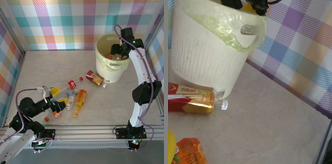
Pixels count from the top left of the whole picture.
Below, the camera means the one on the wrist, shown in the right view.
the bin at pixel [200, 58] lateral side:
Left.
